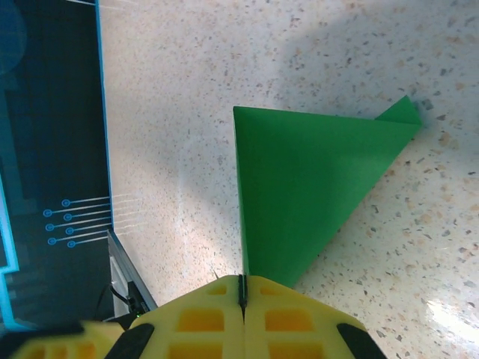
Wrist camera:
The green paper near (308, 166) lies ahead of the gripper tips, along the gripper axis, by 5.5 cm.
Compared with the jaws, the green paper is off to the right.
